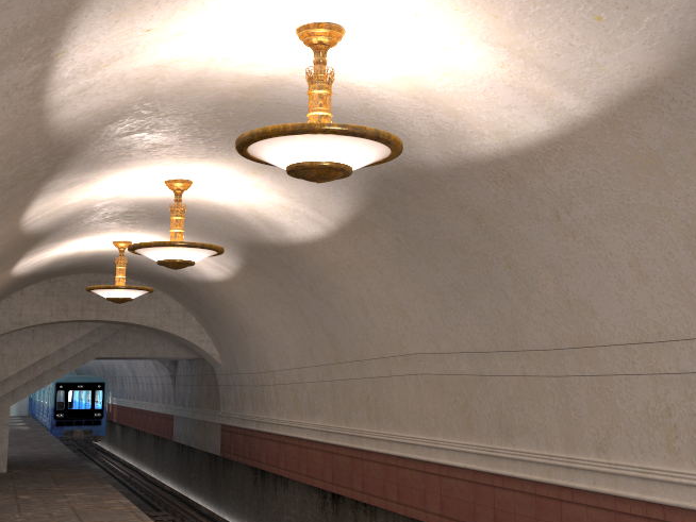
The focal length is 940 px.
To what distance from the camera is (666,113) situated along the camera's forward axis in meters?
5.40

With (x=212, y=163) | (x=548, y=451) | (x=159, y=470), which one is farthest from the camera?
(x=159, y=470)

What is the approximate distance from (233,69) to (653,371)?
3738 millimetres

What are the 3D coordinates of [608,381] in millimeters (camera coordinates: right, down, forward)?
(2069, 955, 7469)

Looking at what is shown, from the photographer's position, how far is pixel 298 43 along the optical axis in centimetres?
598

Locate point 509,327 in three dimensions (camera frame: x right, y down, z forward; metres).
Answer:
(1.48, 0.61, 8.65)

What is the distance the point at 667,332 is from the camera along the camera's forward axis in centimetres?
665

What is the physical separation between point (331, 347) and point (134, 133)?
6.18 m

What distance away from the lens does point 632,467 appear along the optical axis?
7.26 metres

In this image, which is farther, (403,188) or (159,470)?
(159,470)

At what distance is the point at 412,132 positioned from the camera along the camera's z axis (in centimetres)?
730

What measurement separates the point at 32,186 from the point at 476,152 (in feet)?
12.3

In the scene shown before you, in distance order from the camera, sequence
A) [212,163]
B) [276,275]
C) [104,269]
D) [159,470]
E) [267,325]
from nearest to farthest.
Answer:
[212,163], [276,275], [267,325], [104,269], [159,470]

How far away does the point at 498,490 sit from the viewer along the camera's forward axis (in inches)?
363

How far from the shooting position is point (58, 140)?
6.84 metres

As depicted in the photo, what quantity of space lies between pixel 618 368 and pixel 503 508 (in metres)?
2.47

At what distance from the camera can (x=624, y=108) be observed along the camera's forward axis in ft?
18.4

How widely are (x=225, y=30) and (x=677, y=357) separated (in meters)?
3.84

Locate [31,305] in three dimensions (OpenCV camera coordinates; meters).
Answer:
(-6.14, 0.86, 18.72)

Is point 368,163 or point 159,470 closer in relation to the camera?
point 368,163

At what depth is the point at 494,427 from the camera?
931 cm

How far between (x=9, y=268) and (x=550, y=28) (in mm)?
10200

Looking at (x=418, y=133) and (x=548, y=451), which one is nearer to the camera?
(x=418, y=133)
